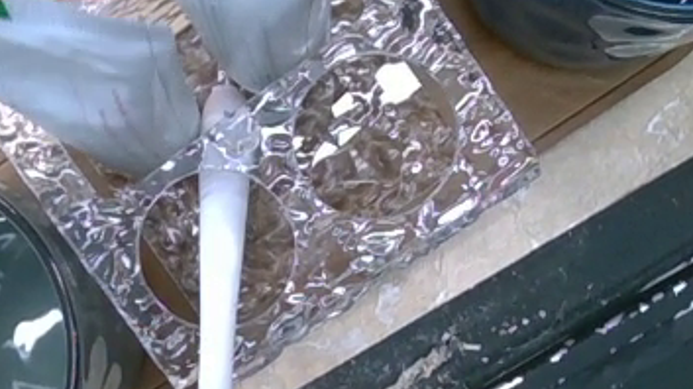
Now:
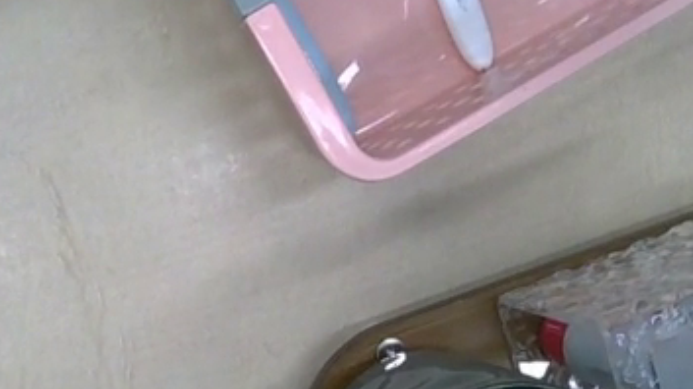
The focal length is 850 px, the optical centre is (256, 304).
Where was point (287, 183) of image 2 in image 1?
out of view
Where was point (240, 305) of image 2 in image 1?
out of view
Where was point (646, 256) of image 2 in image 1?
out of view
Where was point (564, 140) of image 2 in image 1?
out of view
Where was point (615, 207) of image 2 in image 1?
out of view
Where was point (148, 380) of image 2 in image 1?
out of view
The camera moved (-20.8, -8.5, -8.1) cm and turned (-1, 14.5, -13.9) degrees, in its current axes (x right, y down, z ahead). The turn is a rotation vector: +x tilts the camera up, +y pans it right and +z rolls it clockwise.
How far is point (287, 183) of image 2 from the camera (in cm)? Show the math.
Match in image 1: out of view, so can't triangulate
Depth ~ 34.7 cm
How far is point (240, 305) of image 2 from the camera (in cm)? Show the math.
Match in image 1: out of view, so can't triangulate
Depth ~ 35.1 cm
